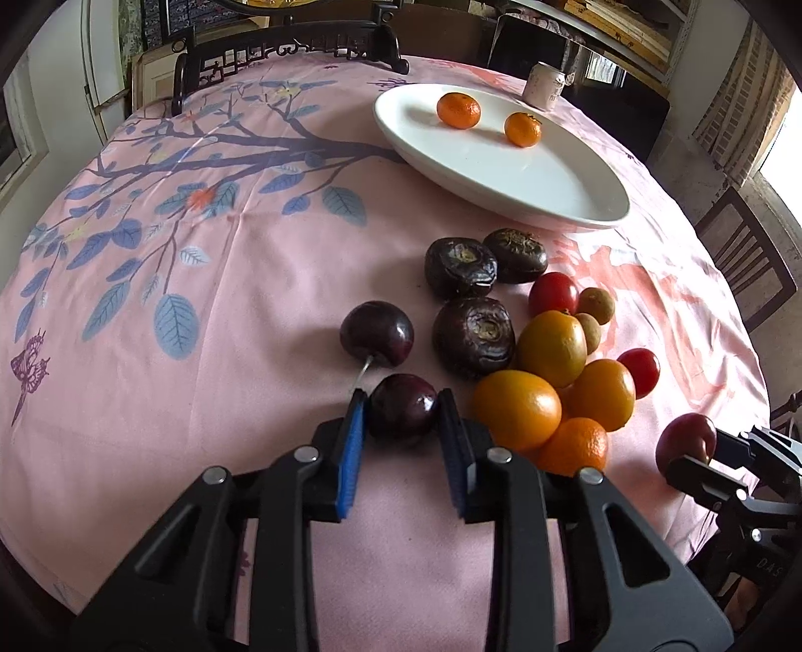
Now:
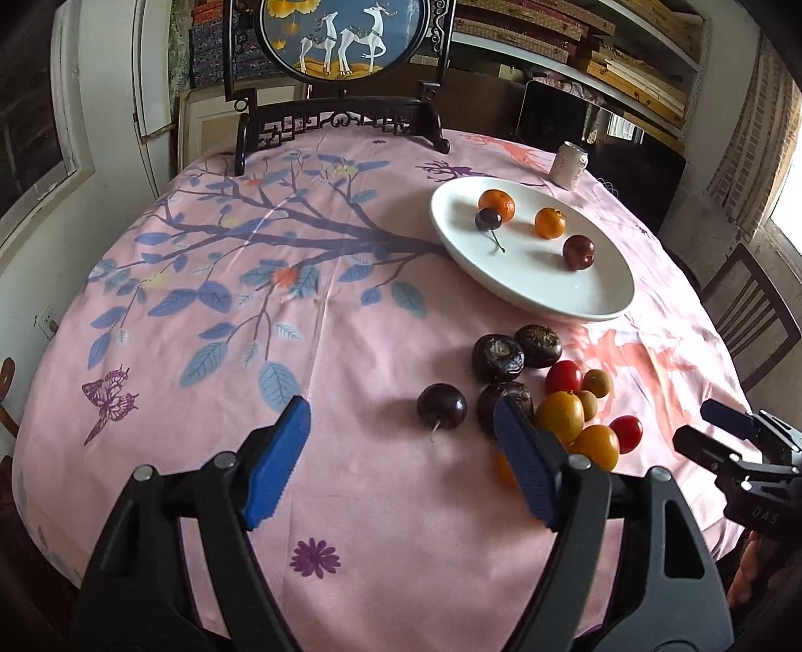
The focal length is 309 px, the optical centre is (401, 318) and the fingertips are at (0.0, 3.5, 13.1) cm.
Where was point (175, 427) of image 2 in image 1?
[76, 390]
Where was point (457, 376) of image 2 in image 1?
[404, 293]
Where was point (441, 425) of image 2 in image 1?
[375, 363]
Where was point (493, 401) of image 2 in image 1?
[456, 326]
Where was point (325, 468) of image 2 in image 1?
[224, 430]
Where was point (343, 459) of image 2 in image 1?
[246, 417]
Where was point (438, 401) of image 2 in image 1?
[369, 330]
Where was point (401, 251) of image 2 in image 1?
[339, 156]
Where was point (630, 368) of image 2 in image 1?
[632, 293]
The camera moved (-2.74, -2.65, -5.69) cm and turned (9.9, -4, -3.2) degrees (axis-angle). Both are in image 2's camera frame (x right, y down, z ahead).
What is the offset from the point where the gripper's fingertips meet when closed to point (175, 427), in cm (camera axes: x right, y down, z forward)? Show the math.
In image 1: (76, 390)
Lens distortion: too large to triangulate
Depth ≈ 15.7 cm
Right of the camera ≈ -15.2 cm
Down from the camera ≈ 7.4 cm
From the fingertips = (right, down, depth) - fingertips = (-15.2, 7.4, 15.7) - (0.0, 3.5, 13.1) = (-15.2, 3.9, 2.6) cm
Is that point where the fingertips would close? no
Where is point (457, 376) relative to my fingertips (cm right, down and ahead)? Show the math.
In image 1: (404, 293)
Lens distortion: too large to triangulate
Depth ≈ 21.9 cm
Right of the camera ≈ 4.1 cm
Down from the camera ≈ 4.3 cm
From the fingertips = (right, down, depth) - fingertips = (4.1, 4.3, 21.9) - (0.0, 3.5, 13.1) = (4.1, 0.8, 8.8) cm
Is that point where the fingertips would close? no
